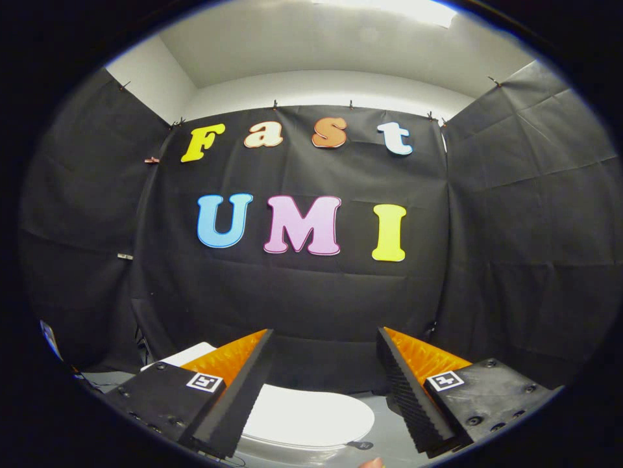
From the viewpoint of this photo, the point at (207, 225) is 105 cm away.
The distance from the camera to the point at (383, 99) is 115 cm.
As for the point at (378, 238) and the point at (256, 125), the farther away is the point at (256, 125).
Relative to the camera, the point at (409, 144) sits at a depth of 106 cm.
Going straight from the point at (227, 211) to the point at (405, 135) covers 117 cm.
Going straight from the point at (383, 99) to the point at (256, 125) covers 93 cm.
